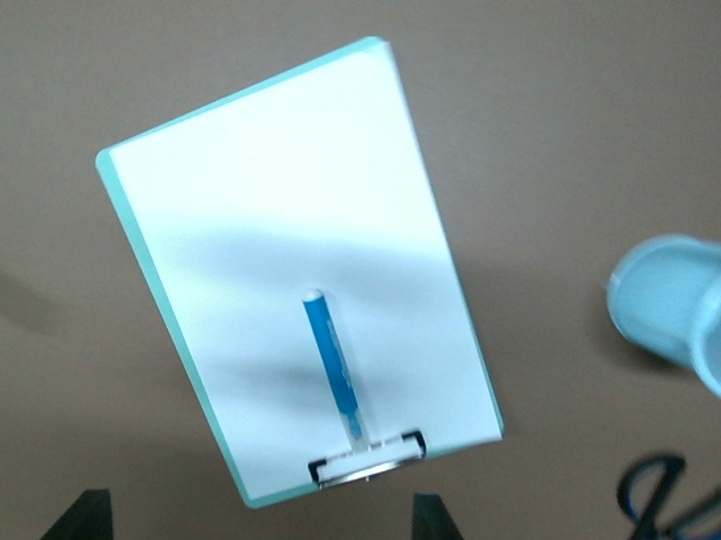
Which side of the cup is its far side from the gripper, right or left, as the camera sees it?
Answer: right
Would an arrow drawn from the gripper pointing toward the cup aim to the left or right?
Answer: right
